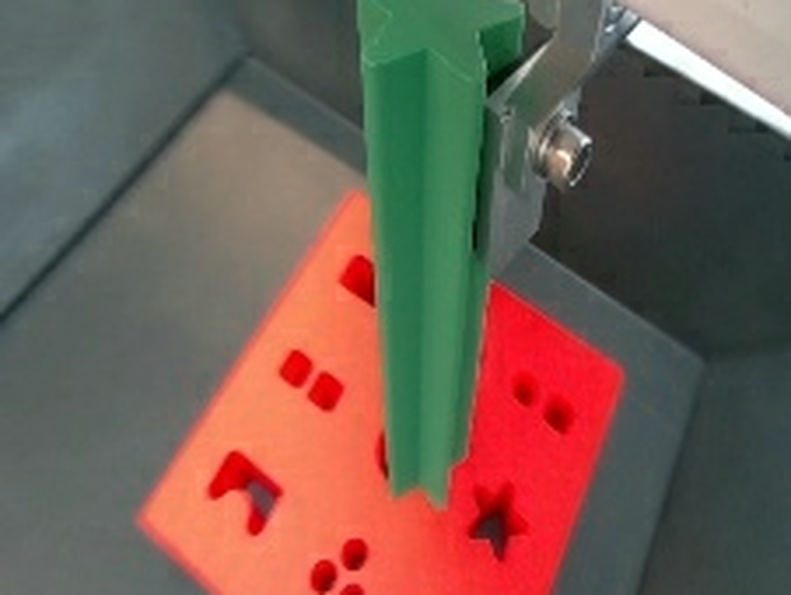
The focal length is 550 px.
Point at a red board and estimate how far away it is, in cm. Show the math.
Location: (278, 502)
Edges: (229, 380), (550, 587)
Size in the image = √((550 − 229)² + (587 − 380)²) = 382 px
Actual size ≈ 22.9 cm
Depth = focal length × actual size / size in the image = 550 × 22.9 / 382 = 33.0 cm
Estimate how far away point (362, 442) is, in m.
0.355
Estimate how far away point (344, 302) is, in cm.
39.4
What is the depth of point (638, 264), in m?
0.437
